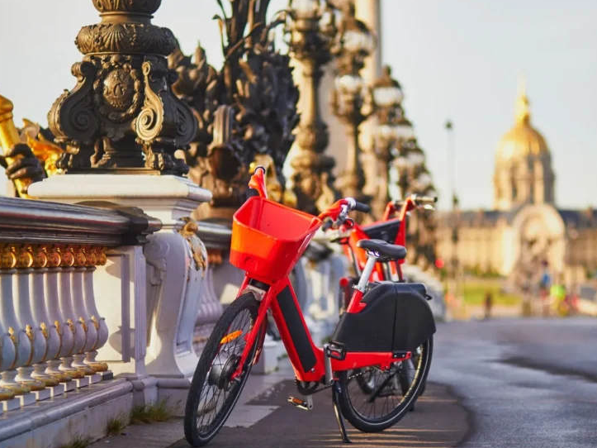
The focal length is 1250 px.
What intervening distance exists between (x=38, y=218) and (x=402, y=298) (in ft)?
7.80

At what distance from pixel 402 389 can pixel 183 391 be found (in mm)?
1347

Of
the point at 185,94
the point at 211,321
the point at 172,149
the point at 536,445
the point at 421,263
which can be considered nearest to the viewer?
the point at 536,445

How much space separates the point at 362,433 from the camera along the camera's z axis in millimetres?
7425

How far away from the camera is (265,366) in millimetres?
11344

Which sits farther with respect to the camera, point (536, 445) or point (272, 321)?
point (272, 321)

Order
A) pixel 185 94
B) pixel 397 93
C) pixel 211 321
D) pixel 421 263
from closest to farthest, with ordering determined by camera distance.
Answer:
pixel 211 321 < pixel 185 94 < pixel 397 93 < pixel 421 263

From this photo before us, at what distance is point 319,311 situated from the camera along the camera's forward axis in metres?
17.4

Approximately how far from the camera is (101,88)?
7996 mm

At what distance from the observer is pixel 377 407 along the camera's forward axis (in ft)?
24.4

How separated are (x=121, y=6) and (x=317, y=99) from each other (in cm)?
978

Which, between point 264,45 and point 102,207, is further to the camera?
point 264,45

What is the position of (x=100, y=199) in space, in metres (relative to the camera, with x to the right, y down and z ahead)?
(-1.22, -0.15, 7.77)

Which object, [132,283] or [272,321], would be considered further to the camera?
[272,321]

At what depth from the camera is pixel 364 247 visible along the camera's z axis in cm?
724

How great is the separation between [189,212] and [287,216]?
177 centimetres

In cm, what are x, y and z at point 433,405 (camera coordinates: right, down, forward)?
(97, 130, 893)

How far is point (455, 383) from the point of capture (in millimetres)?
10766

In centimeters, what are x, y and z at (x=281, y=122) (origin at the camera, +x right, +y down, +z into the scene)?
(-19, -118, 1458)

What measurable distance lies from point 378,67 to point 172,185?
37.0 metres

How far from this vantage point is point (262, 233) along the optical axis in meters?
6.28

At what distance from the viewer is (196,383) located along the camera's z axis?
605 cm

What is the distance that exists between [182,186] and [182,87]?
18.9 ft
